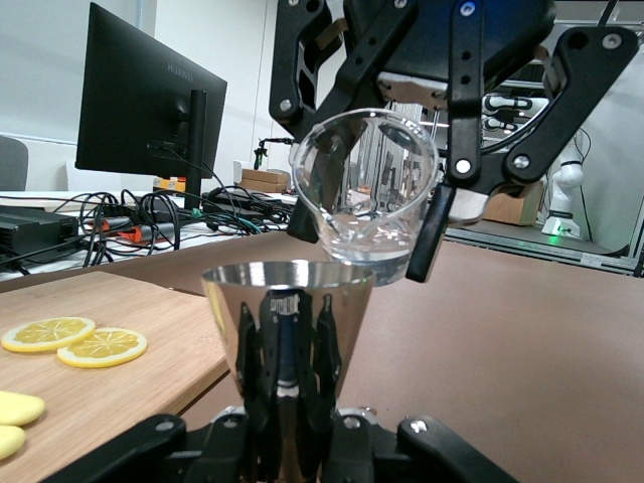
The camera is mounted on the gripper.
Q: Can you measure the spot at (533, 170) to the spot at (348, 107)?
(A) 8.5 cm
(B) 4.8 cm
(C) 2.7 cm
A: (A) 8.5 cm
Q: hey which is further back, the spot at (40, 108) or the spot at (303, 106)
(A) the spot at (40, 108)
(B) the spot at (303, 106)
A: (A) the spot at (40, 108)
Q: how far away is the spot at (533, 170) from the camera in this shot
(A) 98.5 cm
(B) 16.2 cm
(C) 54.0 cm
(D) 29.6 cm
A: (B) 16.2 cm
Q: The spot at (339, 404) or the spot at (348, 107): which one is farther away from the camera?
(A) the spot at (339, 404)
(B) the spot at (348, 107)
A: (A) the spot at (339, 404)
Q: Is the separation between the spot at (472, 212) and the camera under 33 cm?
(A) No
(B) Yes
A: (B) Yes
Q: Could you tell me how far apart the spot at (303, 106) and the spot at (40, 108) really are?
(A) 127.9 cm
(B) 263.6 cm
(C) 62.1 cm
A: (B) 263.6 cm
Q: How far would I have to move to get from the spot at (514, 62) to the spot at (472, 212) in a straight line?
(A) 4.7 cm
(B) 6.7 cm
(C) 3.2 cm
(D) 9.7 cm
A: (B) 6.7 cm
